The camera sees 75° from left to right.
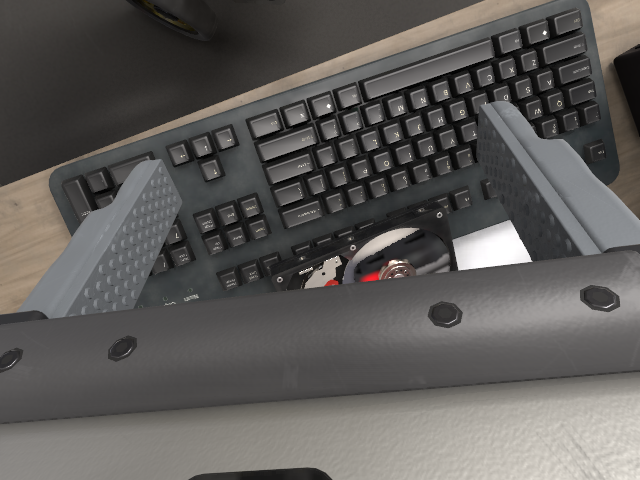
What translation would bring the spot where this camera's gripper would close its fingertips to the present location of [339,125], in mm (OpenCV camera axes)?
(17, -64, 189)

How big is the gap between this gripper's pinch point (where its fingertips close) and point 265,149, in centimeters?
18.9

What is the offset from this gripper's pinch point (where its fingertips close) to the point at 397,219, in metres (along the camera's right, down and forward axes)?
(0.063, 0.013, 0.182)

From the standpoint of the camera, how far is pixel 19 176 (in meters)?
1.035

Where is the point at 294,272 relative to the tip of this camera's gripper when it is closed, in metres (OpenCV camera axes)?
(-0.019, 0.055, 0.175)

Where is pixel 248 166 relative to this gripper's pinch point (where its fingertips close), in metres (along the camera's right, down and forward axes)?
(-0.057, -0.030, 0.188)

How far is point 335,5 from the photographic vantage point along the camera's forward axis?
102.6cm

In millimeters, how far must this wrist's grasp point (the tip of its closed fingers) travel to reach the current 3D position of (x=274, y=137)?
191

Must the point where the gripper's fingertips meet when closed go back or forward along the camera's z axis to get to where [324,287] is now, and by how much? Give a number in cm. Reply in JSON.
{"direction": "back", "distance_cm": 8.1}

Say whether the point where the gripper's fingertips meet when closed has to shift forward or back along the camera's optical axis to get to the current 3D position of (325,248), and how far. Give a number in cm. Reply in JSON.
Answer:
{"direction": "forward", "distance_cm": 18.2}

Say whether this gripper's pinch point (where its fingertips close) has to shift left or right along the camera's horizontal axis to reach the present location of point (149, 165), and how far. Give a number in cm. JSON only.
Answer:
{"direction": "left", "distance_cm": 6.0}

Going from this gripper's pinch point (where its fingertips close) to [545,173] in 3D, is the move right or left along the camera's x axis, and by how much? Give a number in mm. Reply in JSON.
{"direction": "right", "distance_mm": 56}

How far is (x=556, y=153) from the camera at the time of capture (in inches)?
4.16

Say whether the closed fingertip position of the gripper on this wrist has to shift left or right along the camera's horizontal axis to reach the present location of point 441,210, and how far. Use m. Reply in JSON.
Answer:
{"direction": "right", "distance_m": 0.096}

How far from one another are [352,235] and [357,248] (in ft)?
0.042

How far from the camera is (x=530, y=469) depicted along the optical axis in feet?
0.139

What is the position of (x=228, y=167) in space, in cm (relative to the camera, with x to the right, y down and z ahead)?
(-7.4, -5.9, 33.7)

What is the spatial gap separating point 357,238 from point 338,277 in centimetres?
4.2

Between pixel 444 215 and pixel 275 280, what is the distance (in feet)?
0.466

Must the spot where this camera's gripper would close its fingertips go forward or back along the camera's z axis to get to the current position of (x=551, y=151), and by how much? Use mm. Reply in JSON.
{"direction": "back", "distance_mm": 43}
